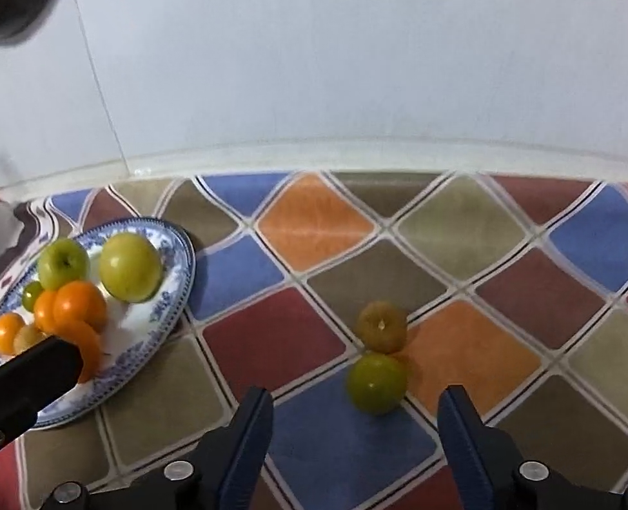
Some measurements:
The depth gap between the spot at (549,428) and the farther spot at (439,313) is 7 centimetres.
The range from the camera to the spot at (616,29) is 18 centimetres.
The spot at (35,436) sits 19 centimetres from the camera.
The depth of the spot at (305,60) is 26 centimetres.
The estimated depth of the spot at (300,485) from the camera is 16 centimetres.
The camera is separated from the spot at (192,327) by 25 centimetres.
